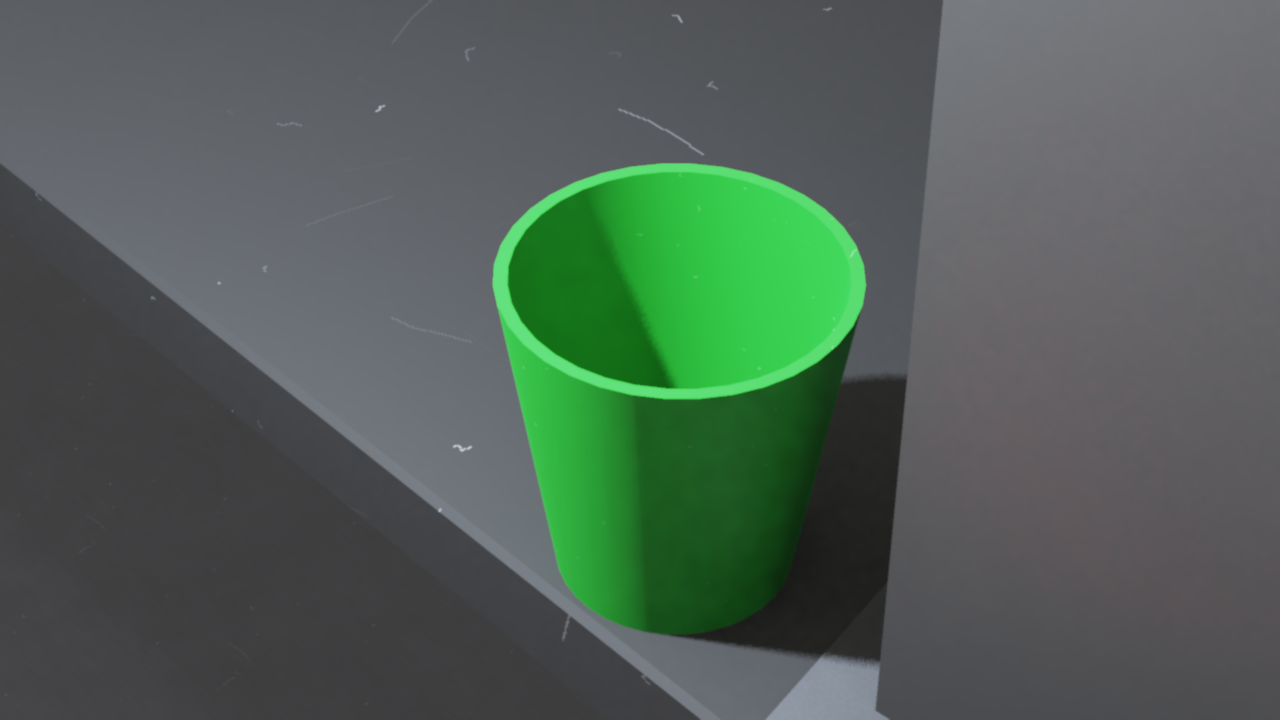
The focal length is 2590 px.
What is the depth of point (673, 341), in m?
0.612
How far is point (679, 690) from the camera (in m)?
0.581
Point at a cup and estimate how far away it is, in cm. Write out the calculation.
Location: (677, 314)
Endpoints: (652, 165), (756, 611)
Apparent size = sqrt((756 - 652)**2 + (611 - 165)**2) = 458 px
Real size ~ 10.5 cm
Distance = focal length * real size / apparent size = 2590 * 10.5 / 458 = 59.4 cm
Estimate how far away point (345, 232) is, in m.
0.706
